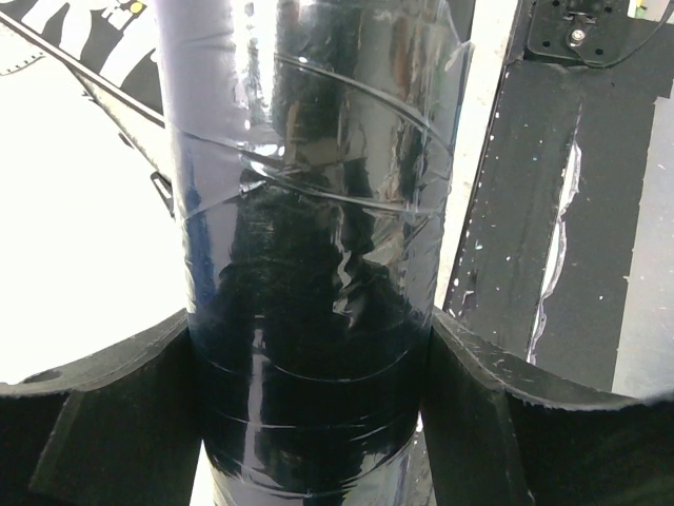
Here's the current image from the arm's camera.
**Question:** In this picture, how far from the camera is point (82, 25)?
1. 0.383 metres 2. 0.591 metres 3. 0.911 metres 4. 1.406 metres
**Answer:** 1

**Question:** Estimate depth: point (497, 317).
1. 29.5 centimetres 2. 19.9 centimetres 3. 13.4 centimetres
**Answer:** 1

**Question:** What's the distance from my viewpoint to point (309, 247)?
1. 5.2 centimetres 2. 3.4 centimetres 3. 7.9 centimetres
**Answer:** 3

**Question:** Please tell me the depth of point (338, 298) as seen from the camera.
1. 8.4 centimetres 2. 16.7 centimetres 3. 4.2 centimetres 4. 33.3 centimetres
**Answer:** 1

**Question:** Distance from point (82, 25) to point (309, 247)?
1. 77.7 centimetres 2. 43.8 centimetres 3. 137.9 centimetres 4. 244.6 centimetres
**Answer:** 2

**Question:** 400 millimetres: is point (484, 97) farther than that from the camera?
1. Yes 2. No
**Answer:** 2

